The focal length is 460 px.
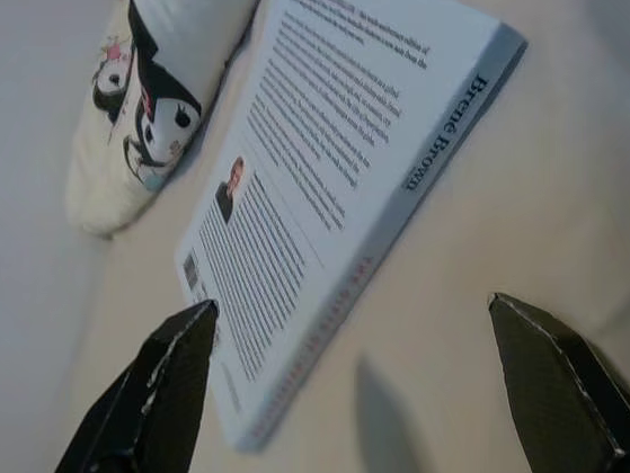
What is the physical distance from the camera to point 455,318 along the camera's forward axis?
4.65 inches

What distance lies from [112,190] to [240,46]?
1.156ft

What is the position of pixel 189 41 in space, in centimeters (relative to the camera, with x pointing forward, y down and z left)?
(40.5, -17.1, 10.9)

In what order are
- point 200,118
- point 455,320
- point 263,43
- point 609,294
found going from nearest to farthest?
point 609,294
point 455,320
point 263,43
point 200,118

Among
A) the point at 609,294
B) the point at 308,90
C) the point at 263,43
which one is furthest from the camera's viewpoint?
the point at 263,43

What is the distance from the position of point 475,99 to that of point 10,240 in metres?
0.899

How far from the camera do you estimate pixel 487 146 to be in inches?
4.83

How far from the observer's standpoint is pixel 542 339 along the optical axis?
8.3 centimetres

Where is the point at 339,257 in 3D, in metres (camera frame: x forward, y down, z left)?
(0.155, 0.007, -0.008)

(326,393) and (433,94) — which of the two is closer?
(433,94)

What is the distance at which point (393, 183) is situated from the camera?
13.8 centimetres

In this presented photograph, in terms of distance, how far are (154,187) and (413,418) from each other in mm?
437

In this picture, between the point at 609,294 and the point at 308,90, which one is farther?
the point at 308,90

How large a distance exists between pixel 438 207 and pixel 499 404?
0.182 ft

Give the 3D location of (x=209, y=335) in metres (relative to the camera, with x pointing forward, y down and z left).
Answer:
(0.109, 0.023, 0.025)

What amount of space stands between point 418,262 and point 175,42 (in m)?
0.357

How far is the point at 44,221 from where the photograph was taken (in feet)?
2.749

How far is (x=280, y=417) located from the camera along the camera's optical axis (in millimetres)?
179

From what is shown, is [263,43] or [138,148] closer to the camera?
[263,43]

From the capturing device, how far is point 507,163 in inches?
4.60

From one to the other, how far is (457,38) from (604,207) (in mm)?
61

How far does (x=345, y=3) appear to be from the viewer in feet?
0.609

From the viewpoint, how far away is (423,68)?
13.5cm
